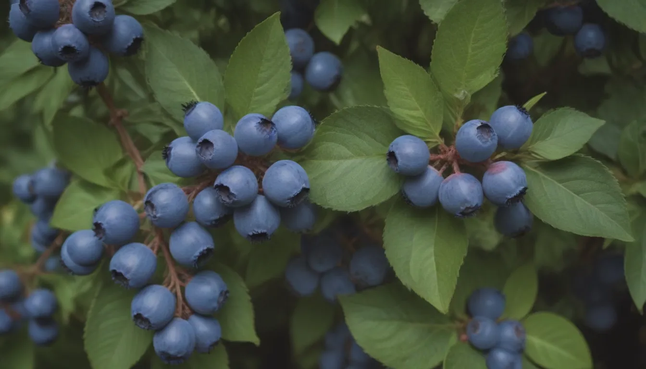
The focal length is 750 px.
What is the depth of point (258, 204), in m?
0.211
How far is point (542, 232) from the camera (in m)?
0.288
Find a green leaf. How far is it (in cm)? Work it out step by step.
Position in the image: (426, 251)
Edge pixels: (402, 202), (447, 311)
Size in pixels = sqrt((447 - 402)^2 + (311 - 202)^2) = 118 px
True size ≈ 3.4 cm
Depth = focal length * true size / size in pixels = 750 * 3.4 / 118 = 21.6 cm
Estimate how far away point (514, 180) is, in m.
0.204
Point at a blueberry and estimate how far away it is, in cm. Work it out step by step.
Position in the image: (257, 219)
Edge pixels: (236, 229), (278, 209)
Size in pixels = sqrt((278 - 236)^2 + (229 - 209)^2) = 47 px
True size ≈ 1.3 cm
Depth = focal length * true size / size in pixels = 750 * 1.3 / 47 = 20.7 cm
